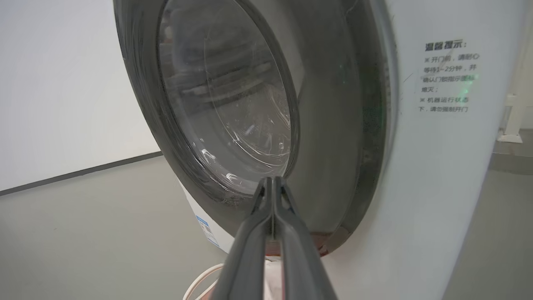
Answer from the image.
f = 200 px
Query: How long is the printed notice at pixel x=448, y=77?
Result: ~48 millimeters.
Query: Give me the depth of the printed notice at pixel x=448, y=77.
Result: ~132 millimeters.
